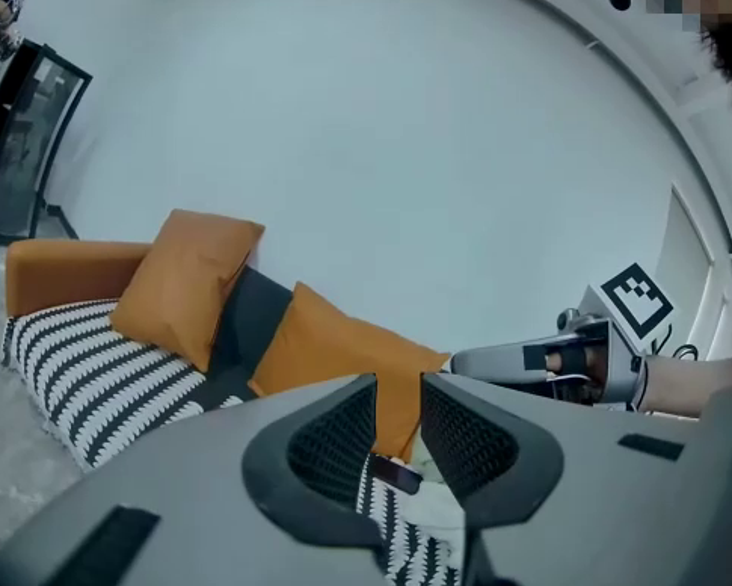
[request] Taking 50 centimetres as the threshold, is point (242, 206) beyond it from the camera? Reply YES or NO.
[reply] YES.
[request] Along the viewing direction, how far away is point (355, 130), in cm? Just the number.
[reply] 74.7
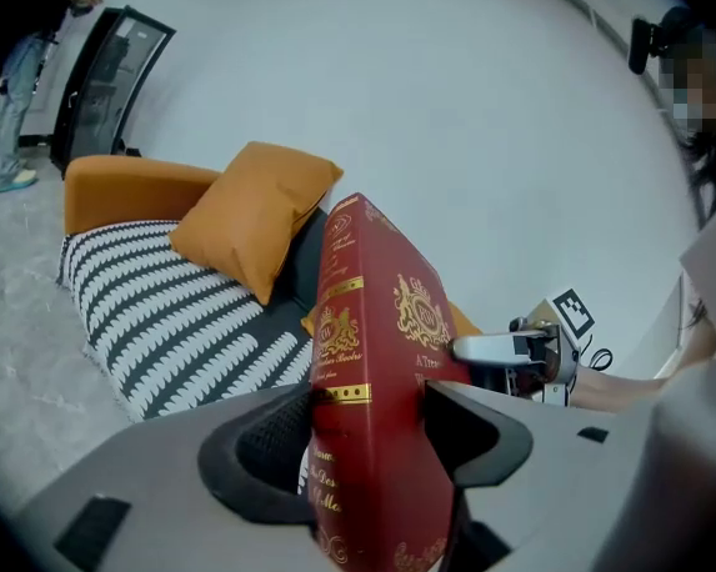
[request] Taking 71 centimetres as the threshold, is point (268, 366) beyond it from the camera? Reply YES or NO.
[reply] NO.
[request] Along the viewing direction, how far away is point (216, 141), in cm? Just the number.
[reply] 70.3
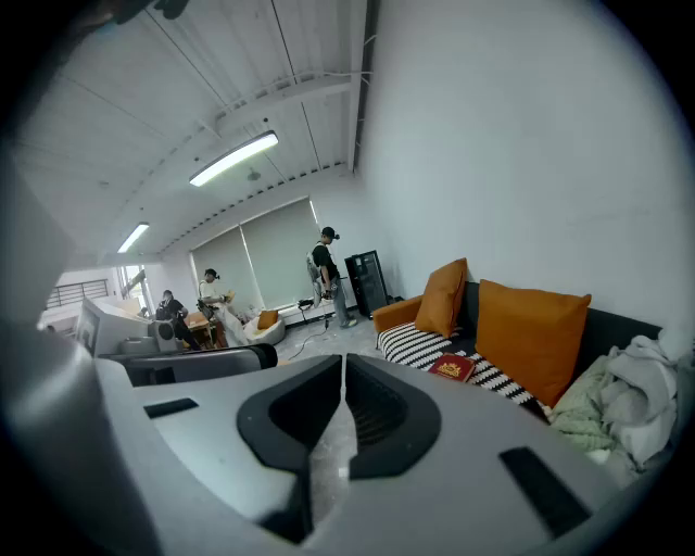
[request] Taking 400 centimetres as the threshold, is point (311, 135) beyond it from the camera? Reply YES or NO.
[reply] NO.
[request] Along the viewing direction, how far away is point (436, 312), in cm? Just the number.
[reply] 93.8
